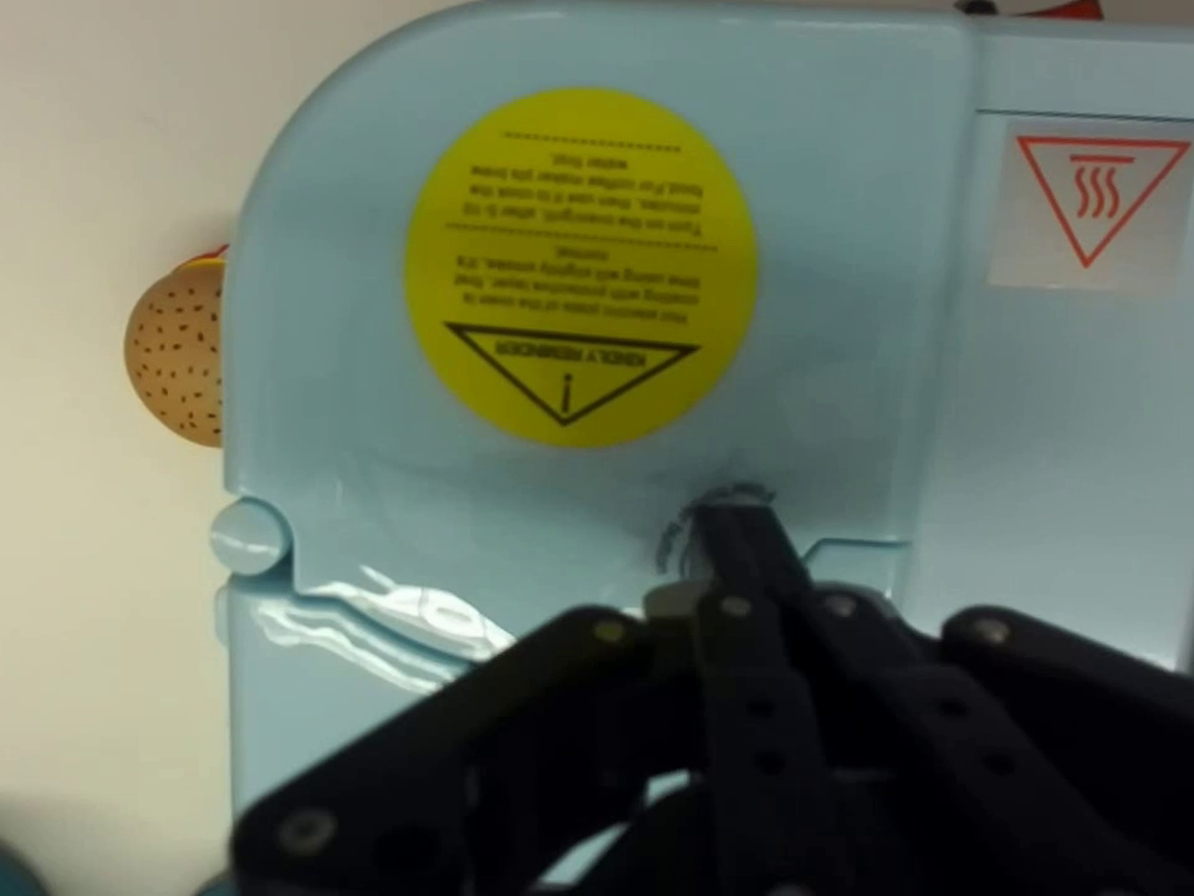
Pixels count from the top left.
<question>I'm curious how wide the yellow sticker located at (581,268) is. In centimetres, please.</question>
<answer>6.5</answer>
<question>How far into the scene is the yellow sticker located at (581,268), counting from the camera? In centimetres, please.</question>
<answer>16.6</answer>
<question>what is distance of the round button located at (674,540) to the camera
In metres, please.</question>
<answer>0.177</answer>
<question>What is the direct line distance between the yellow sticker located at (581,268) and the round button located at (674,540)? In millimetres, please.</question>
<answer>55</answer>
